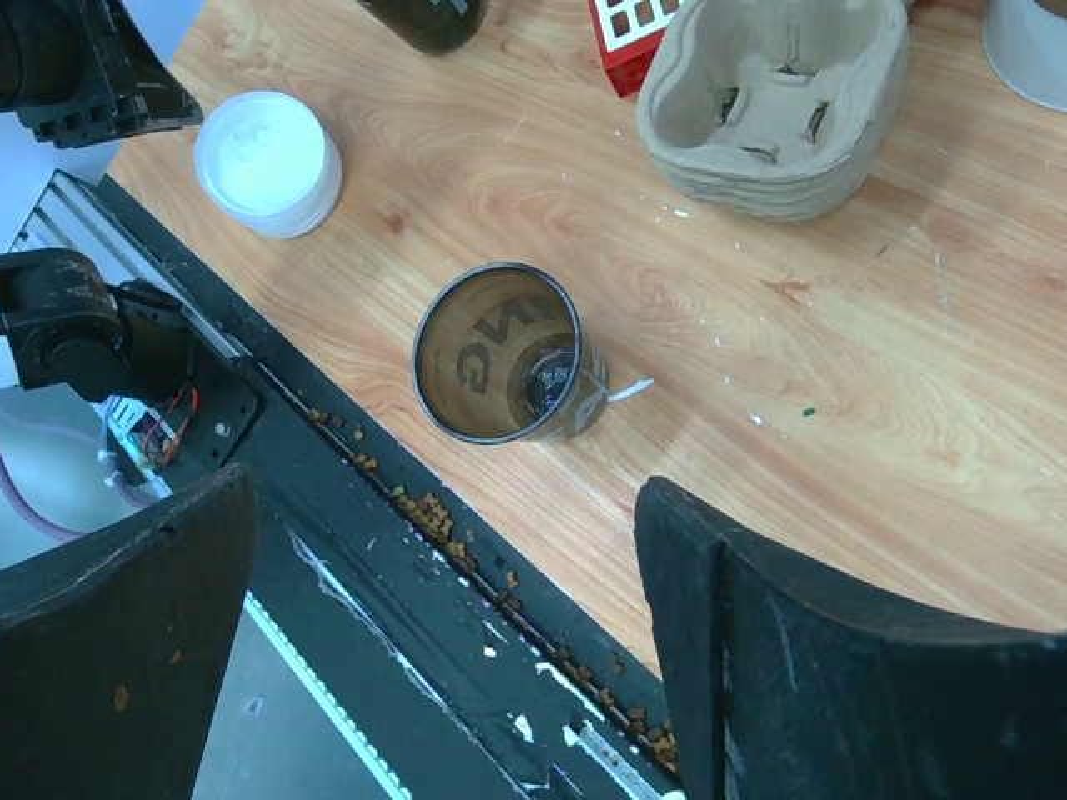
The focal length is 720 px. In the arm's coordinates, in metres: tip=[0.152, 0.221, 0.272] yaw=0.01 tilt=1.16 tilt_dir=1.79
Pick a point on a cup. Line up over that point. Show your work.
Cup: at (507, 362)
Going straight down, the gripper lands at: (690, 533)
Error right in the image ~ -0.090 m
Error up in the image ~ 0.098 m
Image right, in the arm's axes = (cos(yaw), sin(yaw)) = (cos(0.01), sin(0.01)) = (1.000, 0.010)
Image up, in the arm's axes = (-sin(yaw), cos(yaw)) = (-0.010, 1.000)
Move = error right * image right + error up * image up = -0.090 * (1.000, 0.010) + 0.098 * (-0.010, 1.000) = (-0.091, 0.097) m
Goal = tip + move = (0.152, 0.221) + (-0.091, 0.097) = (0.061, 0.318) m
Distance to move = sqrt((-0.091)**2 + 0.097**2) = 0.133 m
Lined up already (within 0.02 m)? 0.133 >= 0.02, so no
